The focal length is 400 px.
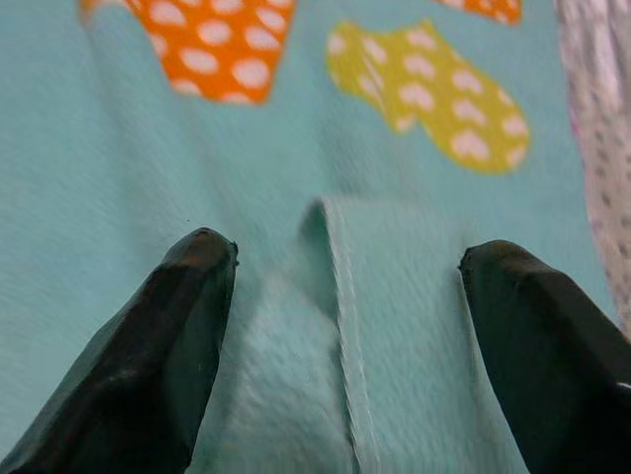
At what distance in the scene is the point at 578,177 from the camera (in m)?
0.205

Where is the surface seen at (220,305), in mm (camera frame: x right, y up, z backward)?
(-20, -15, -82)

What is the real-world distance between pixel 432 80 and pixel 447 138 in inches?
1.74

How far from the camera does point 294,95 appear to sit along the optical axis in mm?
183

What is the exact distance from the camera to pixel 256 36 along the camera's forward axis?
0.674ft

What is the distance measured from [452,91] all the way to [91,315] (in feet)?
0.647

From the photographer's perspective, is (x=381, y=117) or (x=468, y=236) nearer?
(x=468, y=236)

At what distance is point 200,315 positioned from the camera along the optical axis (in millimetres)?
70

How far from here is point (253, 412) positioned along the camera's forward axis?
0.078 meters

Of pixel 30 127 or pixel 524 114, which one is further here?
pixel 524 114

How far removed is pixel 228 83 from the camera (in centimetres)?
18.0

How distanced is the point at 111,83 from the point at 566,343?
173 millimetres

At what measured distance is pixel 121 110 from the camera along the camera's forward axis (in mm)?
151

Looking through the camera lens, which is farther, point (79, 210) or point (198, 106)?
point (198, 106)

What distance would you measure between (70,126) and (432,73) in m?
0.177

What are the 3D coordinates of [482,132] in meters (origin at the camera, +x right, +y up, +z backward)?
(0.084, 0.051, -0.201)

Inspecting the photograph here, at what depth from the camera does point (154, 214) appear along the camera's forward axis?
0.424ft
